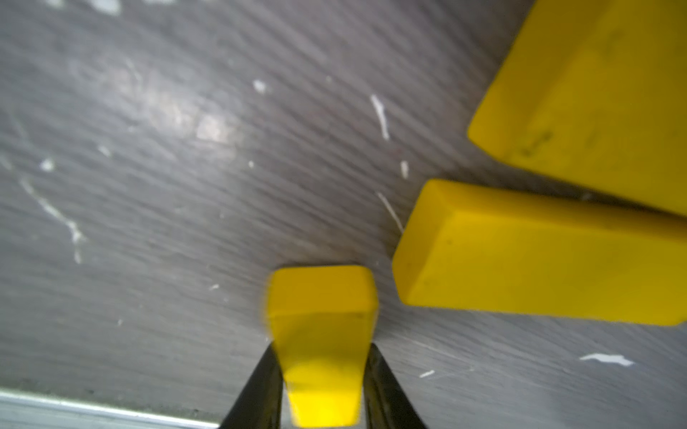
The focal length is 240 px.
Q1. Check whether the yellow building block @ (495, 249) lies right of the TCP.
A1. Yes.

